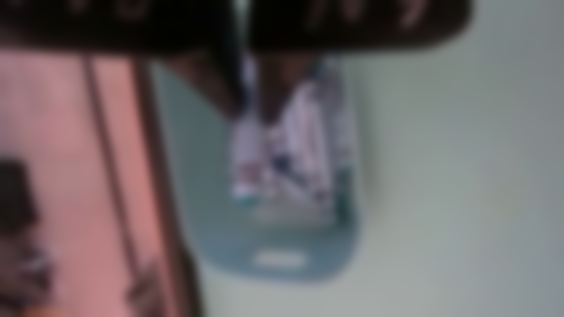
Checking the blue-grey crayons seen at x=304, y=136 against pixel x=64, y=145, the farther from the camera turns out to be pixel x=64, y=145.
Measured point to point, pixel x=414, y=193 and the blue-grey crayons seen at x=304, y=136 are 7.4 centimetres apart.
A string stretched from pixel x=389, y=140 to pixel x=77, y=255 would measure 207.5 centimetres.
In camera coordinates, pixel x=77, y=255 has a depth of 169.8 centimetres.
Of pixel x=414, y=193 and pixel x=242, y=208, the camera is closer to pixel x=414, y=193.
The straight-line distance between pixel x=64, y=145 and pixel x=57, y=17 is 192.2 centimetres.
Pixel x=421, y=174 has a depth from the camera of 16.8 centimetres.
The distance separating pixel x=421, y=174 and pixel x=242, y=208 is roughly 12.3 centimetres.
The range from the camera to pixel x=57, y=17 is 3.8 centimetres.
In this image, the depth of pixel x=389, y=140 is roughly 17.3 centimetres.
